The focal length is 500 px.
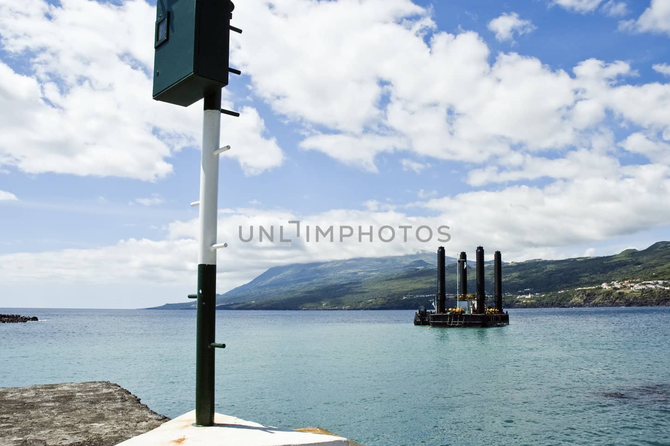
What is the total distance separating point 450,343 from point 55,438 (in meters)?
55.1

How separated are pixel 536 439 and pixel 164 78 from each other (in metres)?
14.8

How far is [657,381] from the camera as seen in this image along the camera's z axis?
25.6 m

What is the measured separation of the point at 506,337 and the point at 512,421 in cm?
5217

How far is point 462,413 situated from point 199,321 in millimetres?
16910

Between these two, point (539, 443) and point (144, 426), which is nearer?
point (144, 426)

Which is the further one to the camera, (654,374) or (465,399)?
(654,374)

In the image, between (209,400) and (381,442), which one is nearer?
(209,400)

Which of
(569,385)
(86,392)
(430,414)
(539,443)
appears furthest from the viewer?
(569,385)

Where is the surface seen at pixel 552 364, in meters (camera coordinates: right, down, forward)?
(14.69, 9.59, 33.77)

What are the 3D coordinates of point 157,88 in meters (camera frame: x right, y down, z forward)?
(-1.63, -1.23, 4.67)

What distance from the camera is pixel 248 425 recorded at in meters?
4.21

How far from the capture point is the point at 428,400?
71.2ft

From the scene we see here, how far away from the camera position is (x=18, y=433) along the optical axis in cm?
699

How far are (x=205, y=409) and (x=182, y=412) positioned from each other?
16845 millimetres

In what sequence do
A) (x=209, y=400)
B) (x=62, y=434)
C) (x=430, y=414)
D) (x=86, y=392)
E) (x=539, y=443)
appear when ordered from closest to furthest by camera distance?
(x=209, y=400) < (x=62, y=434) < (x=86, y=392) < (x=539, y=443) < (x=430, y=414)

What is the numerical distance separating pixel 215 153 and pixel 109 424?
18.3 ft

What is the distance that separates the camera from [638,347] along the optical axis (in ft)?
148

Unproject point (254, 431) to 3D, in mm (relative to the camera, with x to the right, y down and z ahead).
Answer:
(-623, 1613, 3890)

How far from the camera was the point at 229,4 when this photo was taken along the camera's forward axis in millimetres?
4510

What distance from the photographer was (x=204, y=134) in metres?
4.43

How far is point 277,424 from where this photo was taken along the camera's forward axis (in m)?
17.7

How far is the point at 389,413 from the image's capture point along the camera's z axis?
18.9 m
